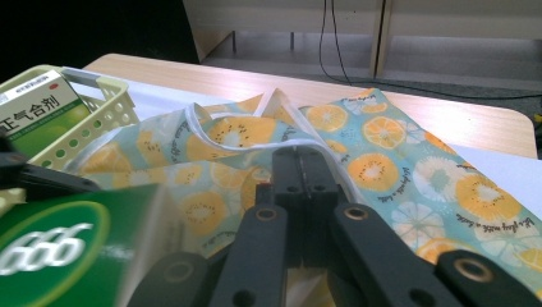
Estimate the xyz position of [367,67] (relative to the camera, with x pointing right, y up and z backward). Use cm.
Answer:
(53.8, 47.8, -153.8)

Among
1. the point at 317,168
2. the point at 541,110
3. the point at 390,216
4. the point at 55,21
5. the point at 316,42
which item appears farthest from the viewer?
the point at 316,42

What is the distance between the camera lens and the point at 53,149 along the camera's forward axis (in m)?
0.26

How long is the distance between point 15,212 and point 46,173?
0.02 meters

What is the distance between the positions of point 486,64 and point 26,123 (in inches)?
70.46

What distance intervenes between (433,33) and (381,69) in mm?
276

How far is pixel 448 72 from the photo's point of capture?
1.40 metres

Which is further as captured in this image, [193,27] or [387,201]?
[193,27]

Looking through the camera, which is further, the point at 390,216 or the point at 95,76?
the point at 95,76

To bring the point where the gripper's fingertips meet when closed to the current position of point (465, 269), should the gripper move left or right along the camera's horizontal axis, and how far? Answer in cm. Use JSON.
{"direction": "right", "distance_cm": 2.8}

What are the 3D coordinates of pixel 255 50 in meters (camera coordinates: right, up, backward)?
(-0.106, 0.700, -1.891)

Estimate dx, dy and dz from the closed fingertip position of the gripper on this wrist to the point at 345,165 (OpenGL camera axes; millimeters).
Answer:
(68, -6, -172)

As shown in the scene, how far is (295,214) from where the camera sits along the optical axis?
8.0 cm

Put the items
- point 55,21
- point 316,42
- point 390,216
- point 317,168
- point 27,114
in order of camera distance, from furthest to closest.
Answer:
point 316,42 → point 55,21 → point 27,114 → point 390,216 → point 317,168

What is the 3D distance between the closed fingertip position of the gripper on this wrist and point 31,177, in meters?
0.13

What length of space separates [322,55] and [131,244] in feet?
5.74

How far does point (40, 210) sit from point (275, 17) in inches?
58.94

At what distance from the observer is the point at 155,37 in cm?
127.2

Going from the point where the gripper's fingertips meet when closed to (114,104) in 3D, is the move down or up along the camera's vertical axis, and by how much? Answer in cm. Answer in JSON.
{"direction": "up", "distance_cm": 6.0}

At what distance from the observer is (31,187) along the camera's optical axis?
0.14m

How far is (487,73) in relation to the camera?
4.419 ft

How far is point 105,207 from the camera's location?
0.428 feet

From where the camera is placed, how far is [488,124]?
0.32 metres

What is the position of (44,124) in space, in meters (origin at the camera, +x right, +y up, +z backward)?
(-0.279, 0.035, -0.339)

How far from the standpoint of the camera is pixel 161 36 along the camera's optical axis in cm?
129.0

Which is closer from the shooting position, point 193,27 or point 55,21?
point 55,21

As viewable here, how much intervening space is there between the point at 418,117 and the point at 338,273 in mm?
328
